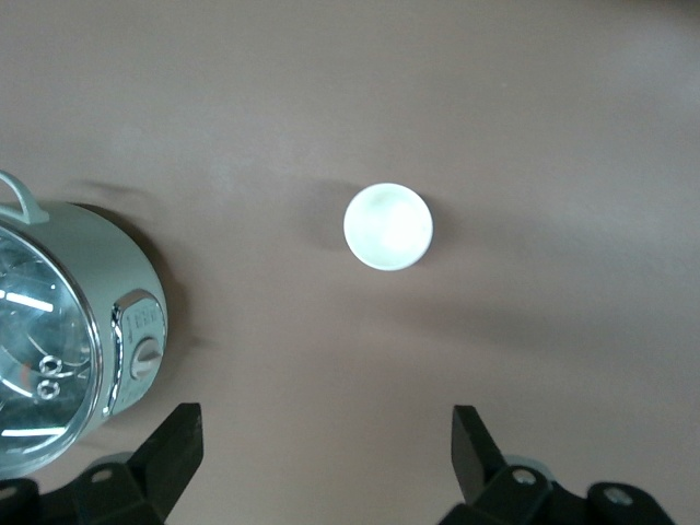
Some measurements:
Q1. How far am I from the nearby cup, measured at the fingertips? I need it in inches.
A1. 9.9 inches

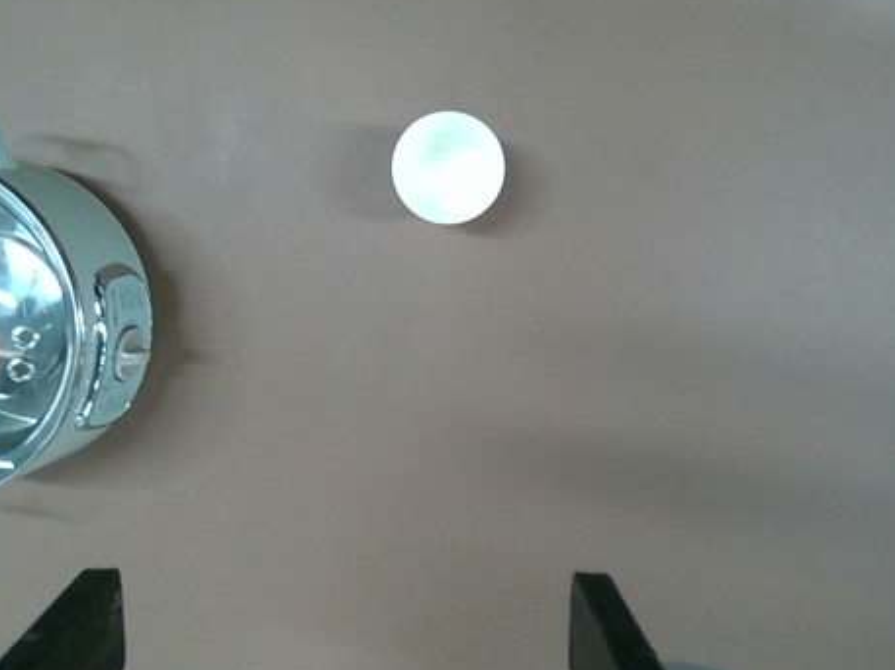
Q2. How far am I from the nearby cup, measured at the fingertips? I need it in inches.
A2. 16.5 inches

